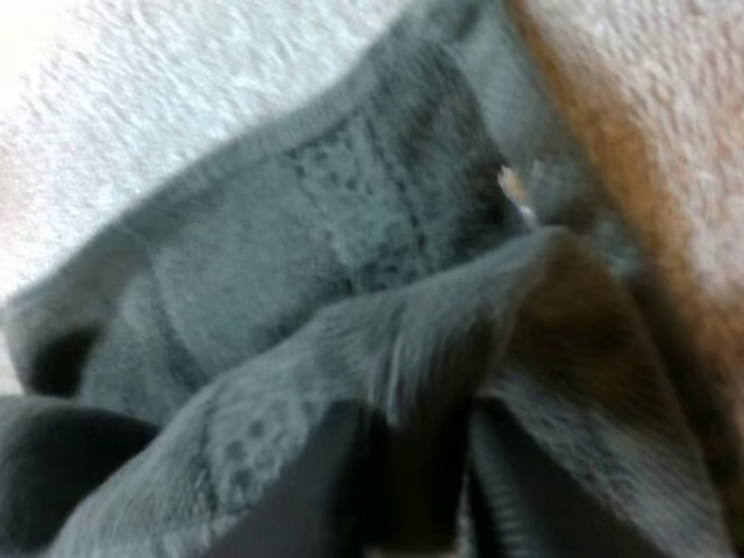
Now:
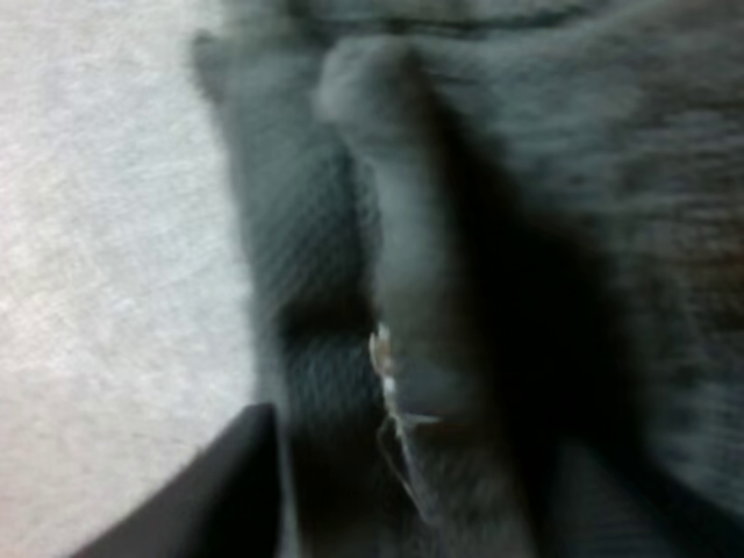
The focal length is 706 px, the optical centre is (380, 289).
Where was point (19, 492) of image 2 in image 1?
out of view
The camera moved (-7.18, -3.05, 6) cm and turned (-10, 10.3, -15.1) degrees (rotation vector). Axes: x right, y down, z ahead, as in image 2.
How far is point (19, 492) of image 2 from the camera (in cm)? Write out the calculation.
Same point in image 1: out of view, so can't triangulate
Depth ≈ 24.6 cm
